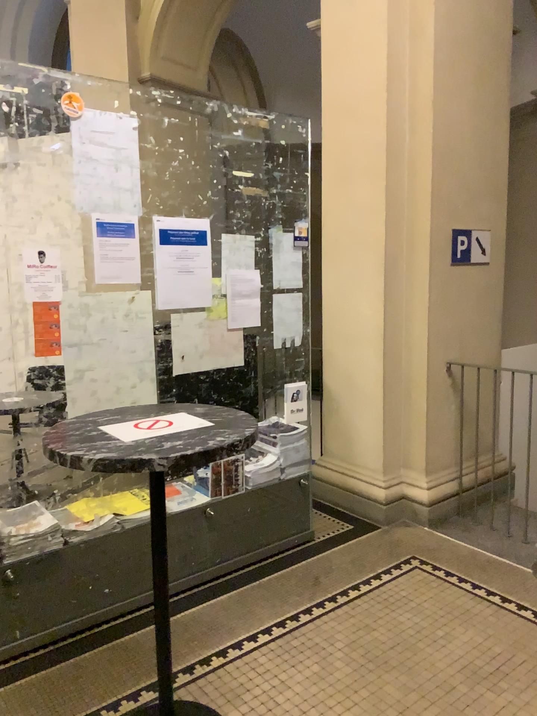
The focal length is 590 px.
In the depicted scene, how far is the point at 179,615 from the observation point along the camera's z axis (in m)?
2.73

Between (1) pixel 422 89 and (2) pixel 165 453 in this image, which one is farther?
(1) pixel 422 89

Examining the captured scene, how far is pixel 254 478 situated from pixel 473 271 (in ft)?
6.44

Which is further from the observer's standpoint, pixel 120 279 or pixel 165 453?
pixel 120 279

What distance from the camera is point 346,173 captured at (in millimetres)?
3682

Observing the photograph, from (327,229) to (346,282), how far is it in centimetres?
40

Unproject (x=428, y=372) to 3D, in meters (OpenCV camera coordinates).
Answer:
(1.01, 0.14, 3.72)

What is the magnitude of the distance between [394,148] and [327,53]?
0.74 meters

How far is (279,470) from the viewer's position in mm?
3357

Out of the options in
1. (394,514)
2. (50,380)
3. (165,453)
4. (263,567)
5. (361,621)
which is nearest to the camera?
(165,453)

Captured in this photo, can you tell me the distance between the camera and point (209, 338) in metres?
2.95

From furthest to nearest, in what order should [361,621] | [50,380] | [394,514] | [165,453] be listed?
[394,514] → [361,621] → [50,380] → [165,453]

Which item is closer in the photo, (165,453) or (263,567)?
(165,453)

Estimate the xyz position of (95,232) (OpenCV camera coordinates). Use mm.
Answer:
(-735, -504, 2531)

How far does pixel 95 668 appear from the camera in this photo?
2.39 metres

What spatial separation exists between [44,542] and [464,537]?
232 centimetres

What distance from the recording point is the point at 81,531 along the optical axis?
2631 mm

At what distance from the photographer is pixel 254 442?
330cm

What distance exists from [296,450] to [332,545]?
0.58 metres

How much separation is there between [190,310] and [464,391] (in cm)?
197

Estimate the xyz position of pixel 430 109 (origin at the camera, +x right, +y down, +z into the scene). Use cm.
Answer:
(97, -143, 352)

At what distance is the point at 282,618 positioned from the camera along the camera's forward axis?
270 centimetres

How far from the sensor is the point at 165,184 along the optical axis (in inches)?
107
